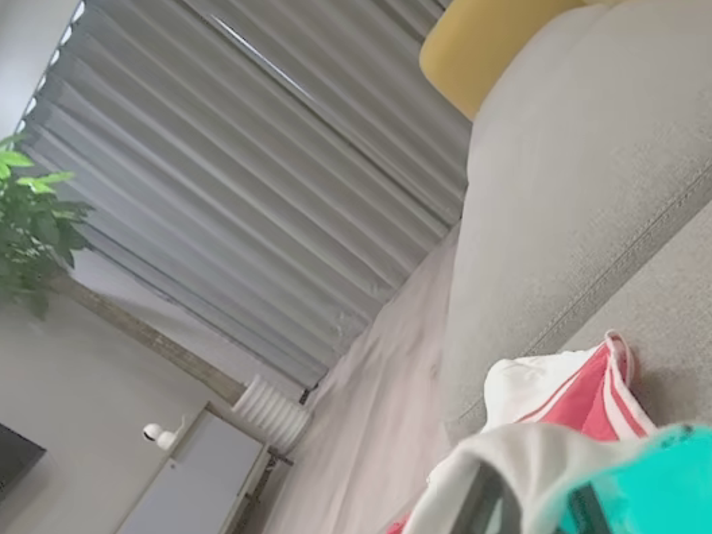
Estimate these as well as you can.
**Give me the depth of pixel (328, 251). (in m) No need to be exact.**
In this image, the depth of pixel (328, 251) is roughly 4.08 meters.

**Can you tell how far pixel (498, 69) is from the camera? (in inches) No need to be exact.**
The z-distance from the camera to pixel (498, 69) is 107 inches.

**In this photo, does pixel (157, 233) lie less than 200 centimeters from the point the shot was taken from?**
No

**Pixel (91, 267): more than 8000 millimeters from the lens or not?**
No

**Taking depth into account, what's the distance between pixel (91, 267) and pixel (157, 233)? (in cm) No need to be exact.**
A string stretched from pixel (91, 267) to pixel (157, 233) would measure 39 centimeters.

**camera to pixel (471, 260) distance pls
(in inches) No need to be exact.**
Along the camera's viewing axis, pixel (471, 260) is 36 inches out.

